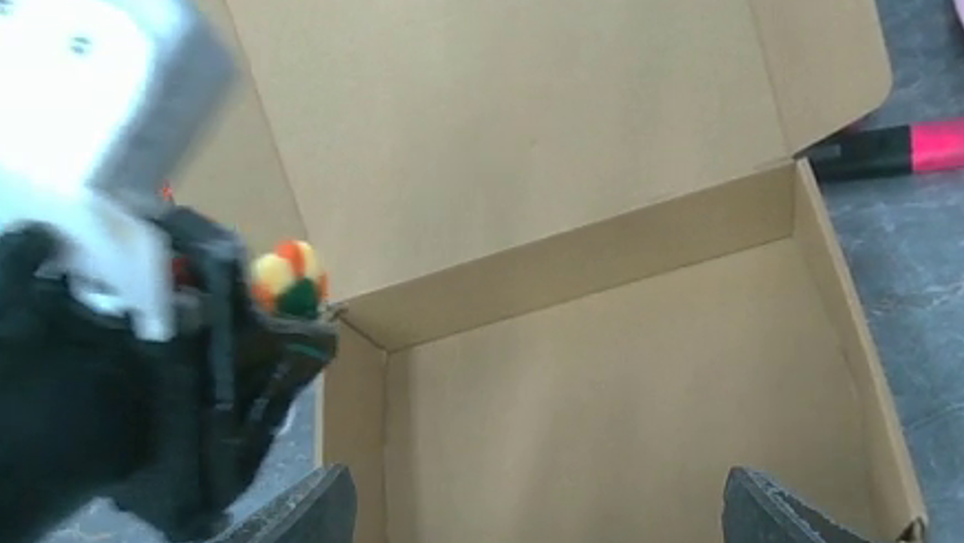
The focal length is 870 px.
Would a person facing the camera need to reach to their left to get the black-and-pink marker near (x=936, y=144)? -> yes
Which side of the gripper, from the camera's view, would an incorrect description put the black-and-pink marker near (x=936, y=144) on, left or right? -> left
